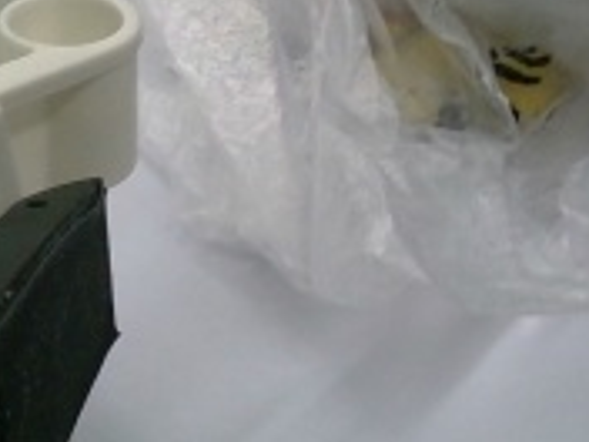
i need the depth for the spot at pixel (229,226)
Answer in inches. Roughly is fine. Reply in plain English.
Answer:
The estimated depth of the spot at pixel (229,226) from the camera is 7in.
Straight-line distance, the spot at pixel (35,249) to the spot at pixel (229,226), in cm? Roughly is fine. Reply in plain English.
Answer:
The spot at pixel (35,249) and the spot at pixel (229,226) are 11cm apart.
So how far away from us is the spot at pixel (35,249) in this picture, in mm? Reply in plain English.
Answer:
The spot at pixel (35,249) is at a depth of 73mm.
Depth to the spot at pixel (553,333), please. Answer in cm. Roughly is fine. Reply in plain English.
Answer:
The spot at pixel (553,333) has a depth from the camera of 18cm.
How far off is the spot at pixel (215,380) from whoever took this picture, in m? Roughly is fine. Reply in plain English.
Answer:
From the viewpoint of this photo, the spot at pixel (215,380) is 0.16m away.
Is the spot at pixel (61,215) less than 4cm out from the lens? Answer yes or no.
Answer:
No
